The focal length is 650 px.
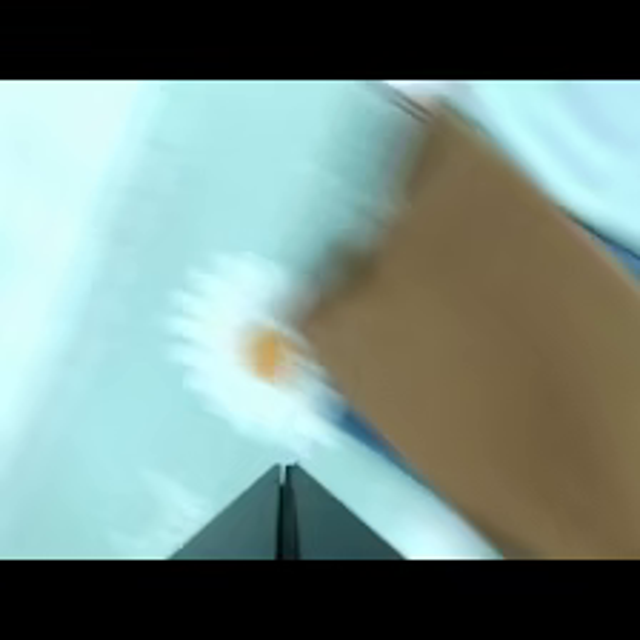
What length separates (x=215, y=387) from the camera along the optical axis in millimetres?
478

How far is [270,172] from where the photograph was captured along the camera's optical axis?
0.44 m

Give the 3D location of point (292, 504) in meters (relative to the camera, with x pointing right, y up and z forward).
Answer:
(0.004, -0.038, 0.167)

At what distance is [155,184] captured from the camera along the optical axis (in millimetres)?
458

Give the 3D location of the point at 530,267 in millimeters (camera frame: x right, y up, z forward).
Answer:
(154, 54, 399)

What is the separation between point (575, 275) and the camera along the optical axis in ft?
1.28

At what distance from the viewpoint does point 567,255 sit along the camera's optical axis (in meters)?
0.39

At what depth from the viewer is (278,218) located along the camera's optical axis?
1.462 feet

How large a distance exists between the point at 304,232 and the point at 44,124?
7.87 inches

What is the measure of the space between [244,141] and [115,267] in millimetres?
130

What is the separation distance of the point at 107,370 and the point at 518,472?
0.30 m

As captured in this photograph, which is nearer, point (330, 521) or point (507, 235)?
point (330, 521)

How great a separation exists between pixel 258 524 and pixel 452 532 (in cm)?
34.0

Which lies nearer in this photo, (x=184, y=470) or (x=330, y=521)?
(x=330, y=521)

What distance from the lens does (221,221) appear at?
455 millimetres

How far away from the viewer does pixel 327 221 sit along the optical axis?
43.9cm

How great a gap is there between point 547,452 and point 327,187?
0.22m

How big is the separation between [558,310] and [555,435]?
3.05 inches

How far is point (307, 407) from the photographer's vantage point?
46.4cm

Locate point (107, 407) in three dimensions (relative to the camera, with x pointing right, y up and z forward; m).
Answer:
(-0.131, -0.040, 0.503)

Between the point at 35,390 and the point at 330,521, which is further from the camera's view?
the point at 35,390
